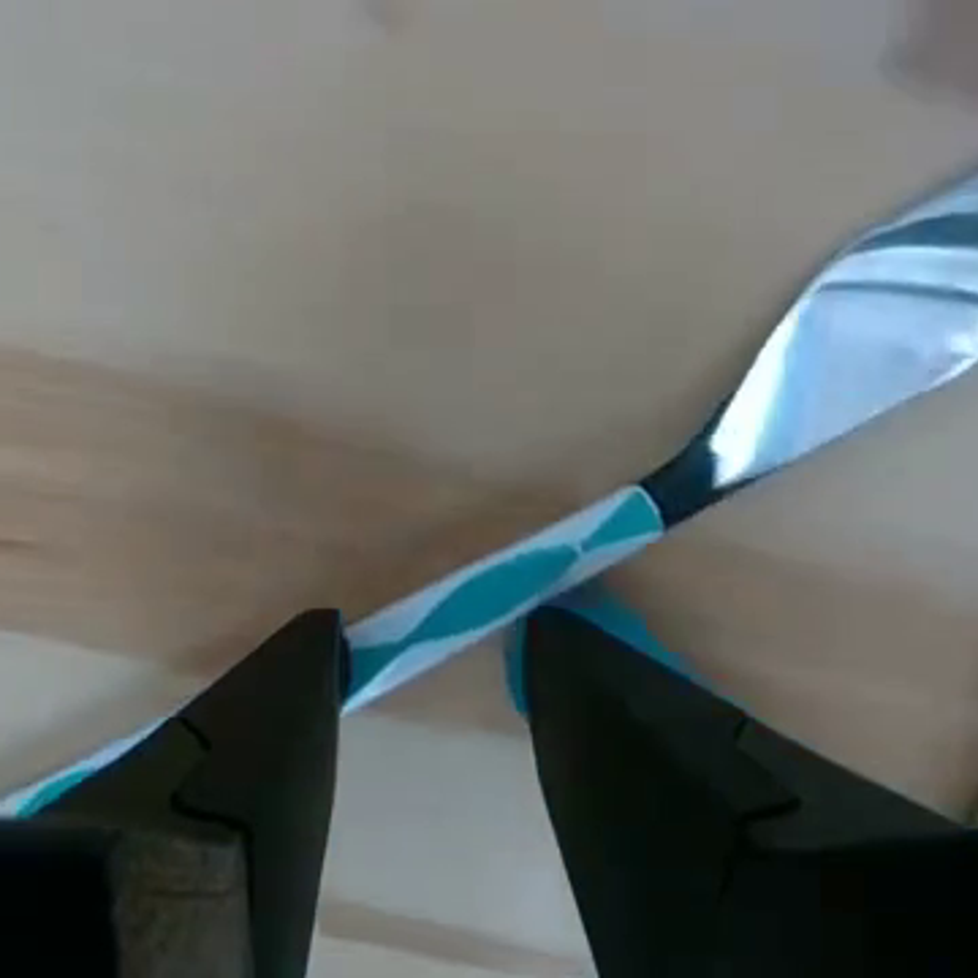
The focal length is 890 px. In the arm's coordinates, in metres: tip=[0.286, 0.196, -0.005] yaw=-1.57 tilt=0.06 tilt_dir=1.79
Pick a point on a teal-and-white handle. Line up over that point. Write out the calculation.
Teal-and-white handle: pixel (490, 593)
Going straight down, the gripper lands at: (444, 639)
Offset right in the picture ≈ 0.005 m
Offset up in the picture ≈ 0.007 m
Picture right, in the arm's axes = (cos(yaw), sin(yaw)) = (cos(-1.57), sin(-1.57)) = (0.001, -1.000)
Picture up, in the arm's axes = (-sin(yaw), cos(yaw)) = (1.000, 0.001)
Move = offset right · picture right + offset up · picture up = 0.005 · (0.001, -1.000) + 0.007 · (1.000, 0.001) = (0.007, -0.005) m
Target = tip + move = (0.286, 0.196) + (0.007, -0.005) = (0.293, 0.191) m
Distance to move = √(0.007² + (-0.005)²) = 0.009 m
Lined up before the move (within 0.02 m)? 0.009 < 0.02, so yes
